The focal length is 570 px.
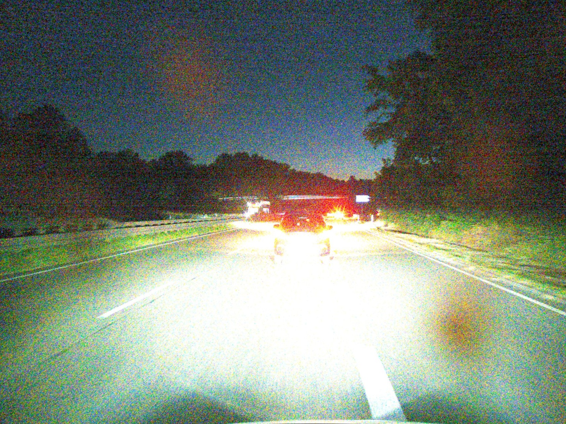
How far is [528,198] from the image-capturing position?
21776mm

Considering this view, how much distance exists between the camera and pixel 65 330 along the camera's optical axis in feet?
24.7

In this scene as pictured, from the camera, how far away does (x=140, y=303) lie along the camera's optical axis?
9641mm

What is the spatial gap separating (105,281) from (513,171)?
15936mm

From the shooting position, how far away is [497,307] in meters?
9.24

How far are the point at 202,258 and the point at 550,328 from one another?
12.9 metres

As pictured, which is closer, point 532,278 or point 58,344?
point 58,344

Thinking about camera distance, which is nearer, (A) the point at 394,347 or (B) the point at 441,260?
(A) the point at 394,347

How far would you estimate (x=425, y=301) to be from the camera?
9.88 m

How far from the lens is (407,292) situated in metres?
11.0

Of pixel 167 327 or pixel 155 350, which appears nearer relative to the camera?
pixel 155 350

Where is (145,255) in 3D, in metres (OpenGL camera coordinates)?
(-4.57, -1.40, -19.37)

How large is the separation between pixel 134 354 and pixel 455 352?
3.52 m

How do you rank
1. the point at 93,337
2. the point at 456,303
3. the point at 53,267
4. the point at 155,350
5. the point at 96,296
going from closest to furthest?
the point at 155,350
the point at 93,337
the point at 456,303
the point at 96,296
the point at 53,267

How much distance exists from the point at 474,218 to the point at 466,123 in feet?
14.6

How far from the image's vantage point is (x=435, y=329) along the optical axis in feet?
24.7

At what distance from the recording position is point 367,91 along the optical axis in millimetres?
48743

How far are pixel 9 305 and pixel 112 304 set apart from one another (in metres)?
1.59

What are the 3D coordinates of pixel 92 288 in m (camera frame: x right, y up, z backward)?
(-3.72, -1.43, -11.37)

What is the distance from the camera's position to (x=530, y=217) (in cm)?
2120

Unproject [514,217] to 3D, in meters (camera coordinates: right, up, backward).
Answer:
(9.60, -0.23, -23.22)

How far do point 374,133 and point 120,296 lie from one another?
1599 inches

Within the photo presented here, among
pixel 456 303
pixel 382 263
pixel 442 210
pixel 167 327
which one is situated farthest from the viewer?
pixel 442 210
